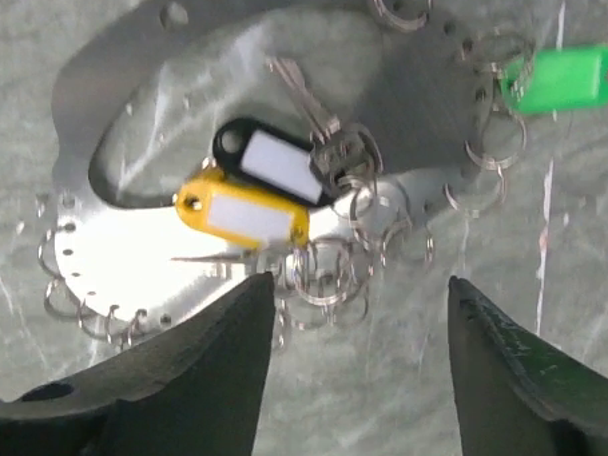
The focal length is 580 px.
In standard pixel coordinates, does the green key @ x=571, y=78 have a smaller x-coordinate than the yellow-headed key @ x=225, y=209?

No

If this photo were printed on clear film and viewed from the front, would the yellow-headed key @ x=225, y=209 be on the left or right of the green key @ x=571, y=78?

Left

